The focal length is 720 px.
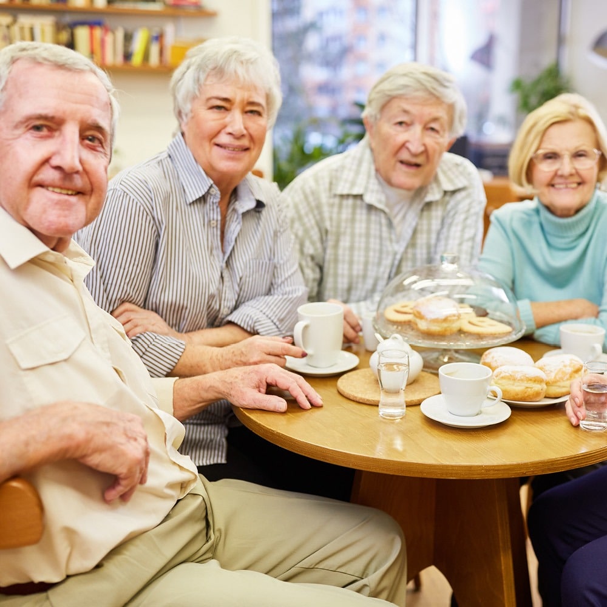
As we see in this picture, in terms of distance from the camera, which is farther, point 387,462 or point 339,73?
point 339,73

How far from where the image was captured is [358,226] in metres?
2.35

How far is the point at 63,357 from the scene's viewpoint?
3.44 feet

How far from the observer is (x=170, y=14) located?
476 cm

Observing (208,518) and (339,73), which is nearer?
(208,518)

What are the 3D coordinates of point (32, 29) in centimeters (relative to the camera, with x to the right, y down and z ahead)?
(-170, -171, 448)

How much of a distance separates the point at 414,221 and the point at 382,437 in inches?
46.8

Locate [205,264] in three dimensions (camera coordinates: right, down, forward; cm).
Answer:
(-25, -10, 182)

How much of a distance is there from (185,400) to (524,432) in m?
0.68

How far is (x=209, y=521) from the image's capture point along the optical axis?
4.19 feet

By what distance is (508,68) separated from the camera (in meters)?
6.33

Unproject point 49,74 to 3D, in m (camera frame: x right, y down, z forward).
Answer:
(-0.40, -0.36, 1.11)

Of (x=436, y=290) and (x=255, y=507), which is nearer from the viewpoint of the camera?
(x=255, y=507)

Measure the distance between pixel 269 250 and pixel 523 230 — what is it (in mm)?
752

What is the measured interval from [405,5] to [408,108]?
4.28 m

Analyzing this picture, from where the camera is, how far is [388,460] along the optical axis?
3.88ft

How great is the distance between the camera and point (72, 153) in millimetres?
1111

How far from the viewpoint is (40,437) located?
0.94 meters

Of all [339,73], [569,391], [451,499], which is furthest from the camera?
[339,73]

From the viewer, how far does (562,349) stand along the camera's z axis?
164 cm

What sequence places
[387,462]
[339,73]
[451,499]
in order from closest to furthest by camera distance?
[387,462]
[451,499]
[339,73]

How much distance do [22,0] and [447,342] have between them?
158 inches

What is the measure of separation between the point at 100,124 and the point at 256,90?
0.79 meters
